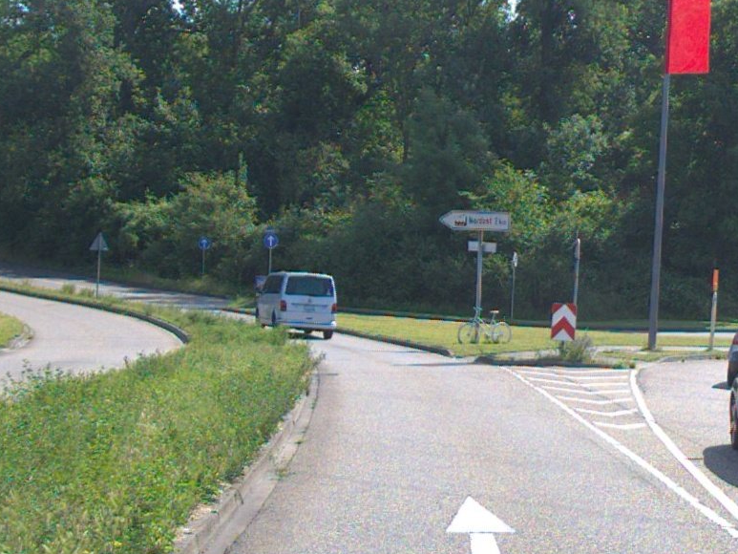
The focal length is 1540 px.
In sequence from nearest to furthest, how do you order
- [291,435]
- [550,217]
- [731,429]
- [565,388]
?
1. [291,435]
2. [731,429]
3. [565,388]
4. [550,217]

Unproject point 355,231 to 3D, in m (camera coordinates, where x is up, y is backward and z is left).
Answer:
(2.17, -77.34, 0.61)

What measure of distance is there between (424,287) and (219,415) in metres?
61.8

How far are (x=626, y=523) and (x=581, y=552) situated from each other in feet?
4.57

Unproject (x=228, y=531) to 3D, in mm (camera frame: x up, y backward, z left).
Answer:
(-1613, -10364, 925)

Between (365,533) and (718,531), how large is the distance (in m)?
2.47

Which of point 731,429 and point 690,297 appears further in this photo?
point 690,297

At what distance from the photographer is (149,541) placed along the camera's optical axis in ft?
27.7

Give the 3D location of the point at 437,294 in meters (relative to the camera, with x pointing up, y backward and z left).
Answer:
(-0.83, -74.96, -3.37)

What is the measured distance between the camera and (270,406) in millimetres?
15677

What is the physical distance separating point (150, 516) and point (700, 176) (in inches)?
2787

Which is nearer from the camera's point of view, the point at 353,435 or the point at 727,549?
the point at 727,549

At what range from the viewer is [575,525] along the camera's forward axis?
35.4ft

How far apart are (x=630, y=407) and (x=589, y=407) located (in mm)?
617

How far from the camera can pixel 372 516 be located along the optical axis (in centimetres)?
1125

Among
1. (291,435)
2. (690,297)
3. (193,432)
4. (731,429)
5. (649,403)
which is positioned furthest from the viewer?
(690,297)

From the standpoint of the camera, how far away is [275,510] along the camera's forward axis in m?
11.5

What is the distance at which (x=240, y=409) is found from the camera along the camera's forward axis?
45.6 ft

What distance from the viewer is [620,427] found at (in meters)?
19.6

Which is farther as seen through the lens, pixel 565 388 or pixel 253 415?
pixel 565 388

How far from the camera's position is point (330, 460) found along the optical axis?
15.0 metres

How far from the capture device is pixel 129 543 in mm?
6985

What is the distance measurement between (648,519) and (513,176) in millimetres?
64308
